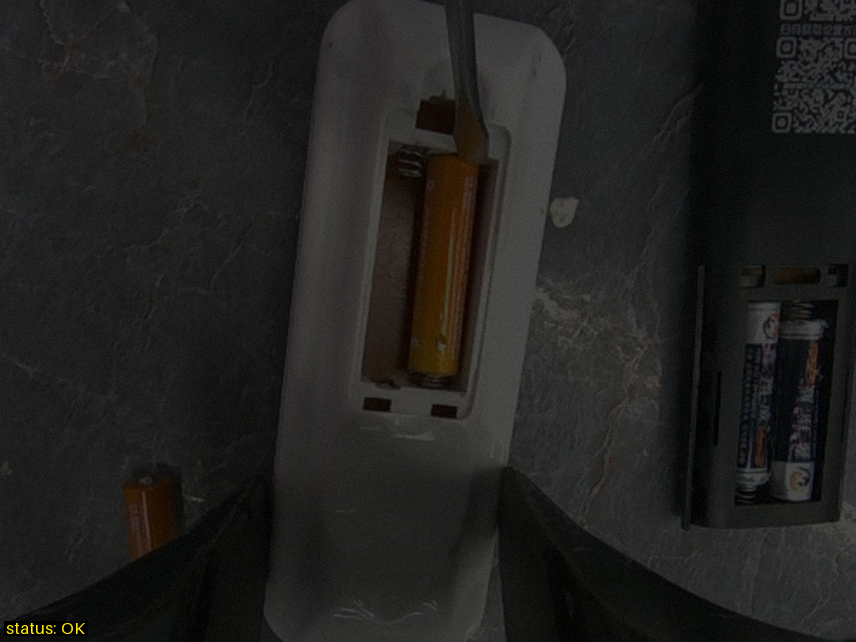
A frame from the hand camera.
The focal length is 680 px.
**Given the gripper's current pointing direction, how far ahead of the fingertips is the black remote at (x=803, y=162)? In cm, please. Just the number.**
4.9

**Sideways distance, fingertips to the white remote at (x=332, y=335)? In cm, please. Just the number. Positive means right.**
-1.0

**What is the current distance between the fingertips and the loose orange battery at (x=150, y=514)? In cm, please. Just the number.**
5.0

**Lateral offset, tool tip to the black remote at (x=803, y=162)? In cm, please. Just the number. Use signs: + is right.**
8.8

